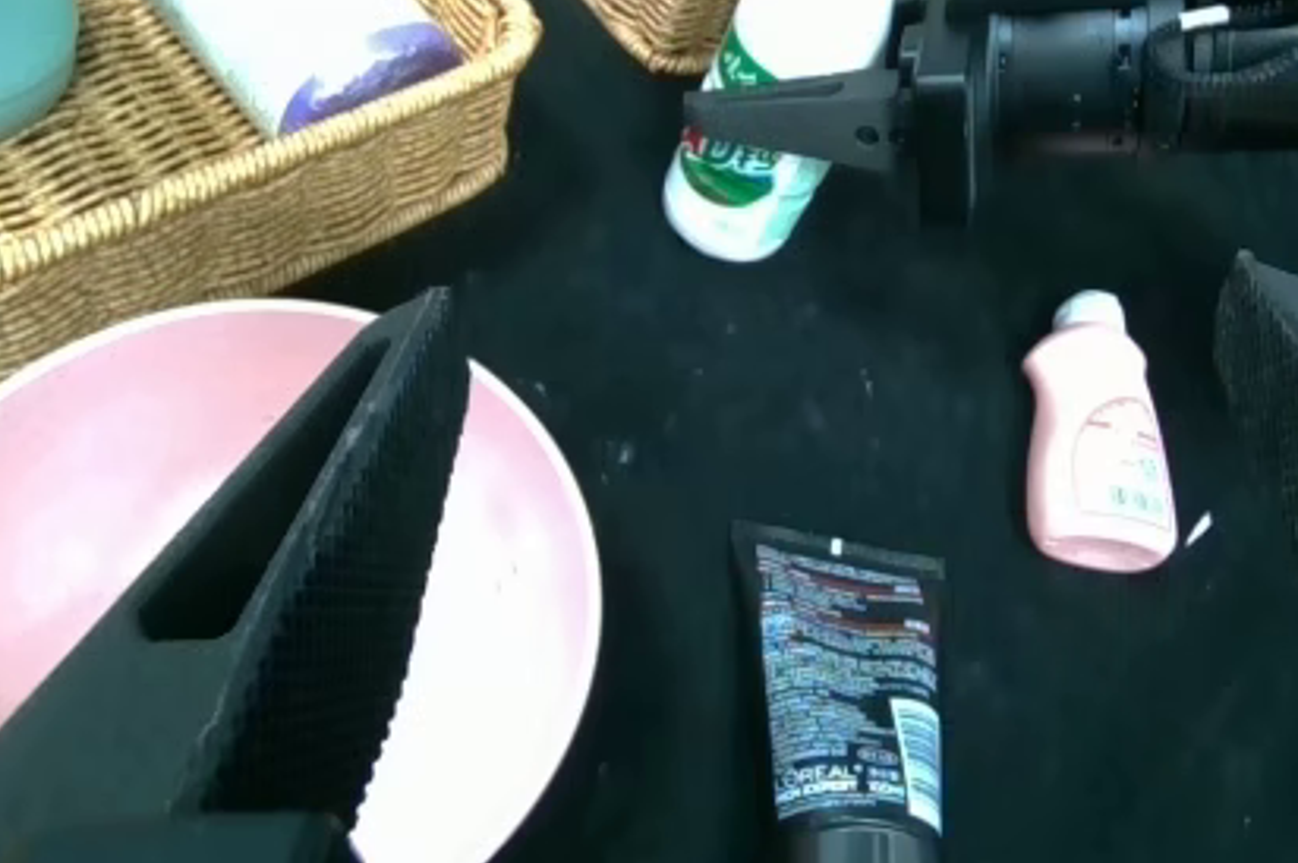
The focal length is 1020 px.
Suppose the image is mirrored so that its top and bottom trade places. Is the pink bowl at 61,477 then on the left or right side?
Answer: Left.
Using only one horizontal arrow key, which one, right or left, walks a crosshair from the black squeeze tube onto the pale pink bottle at 1104,508?
Answer: Right.
Were the wrist camera rolled upside down about its lens axis, would the black squeeze tube show up to the left or right of the pale pink bottle at 1104,508?
Answer: Right.
